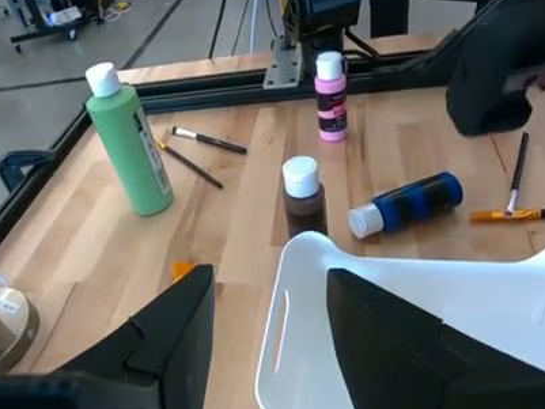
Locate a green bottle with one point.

[125, 143]

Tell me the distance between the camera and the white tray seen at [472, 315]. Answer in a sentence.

The white tray seen at [472, 315] sits about 32.5 cm away.

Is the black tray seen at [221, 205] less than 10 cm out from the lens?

I don't see any black tray in this image.

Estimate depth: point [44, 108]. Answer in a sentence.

It's about 266.6 cm away.

